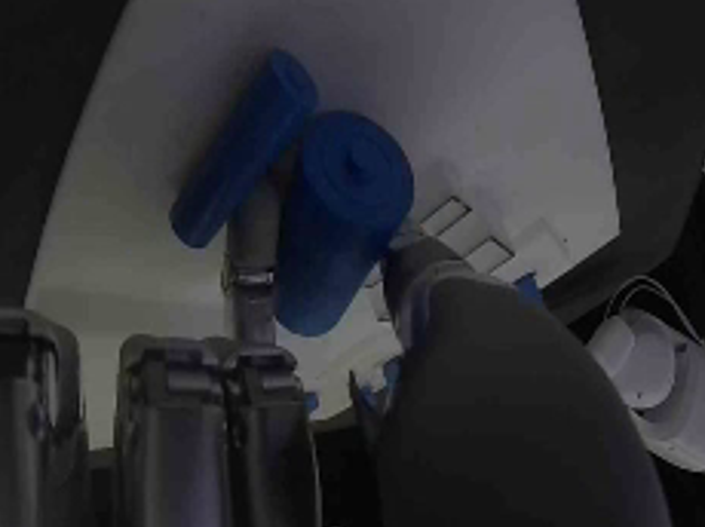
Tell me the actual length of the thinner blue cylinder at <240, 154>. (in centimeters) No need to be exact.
5 cm
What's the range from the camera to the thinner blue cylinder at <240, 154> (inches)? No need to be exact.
4 in
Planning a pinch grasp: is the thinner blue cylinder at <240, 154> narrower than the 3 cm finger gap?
Yep
